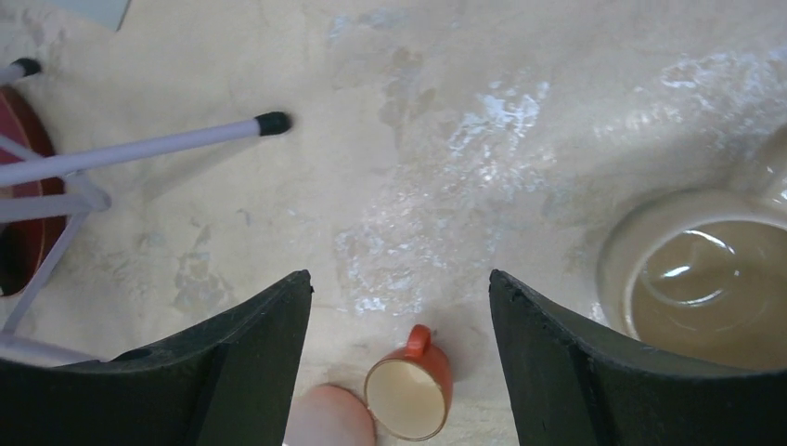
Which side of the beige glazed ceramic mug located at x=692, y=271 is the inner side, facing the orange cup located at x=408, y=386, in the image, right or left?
left

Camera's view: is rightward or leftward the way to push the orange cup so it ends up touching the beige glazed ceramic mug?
rightward

